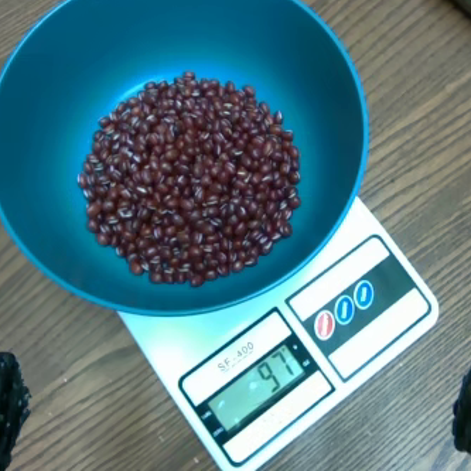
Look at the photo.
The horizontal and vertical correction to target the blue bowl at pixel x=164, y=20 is 0.045 meters left and 0.059 meters up.
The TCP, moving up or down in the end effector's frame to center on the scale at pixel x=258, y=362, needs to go 0.111 meters down.
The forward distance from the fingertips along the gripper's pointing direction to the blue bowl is 0.198 meters.
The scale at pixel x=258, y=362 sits 0.165 meters from the gripper's fingertips.
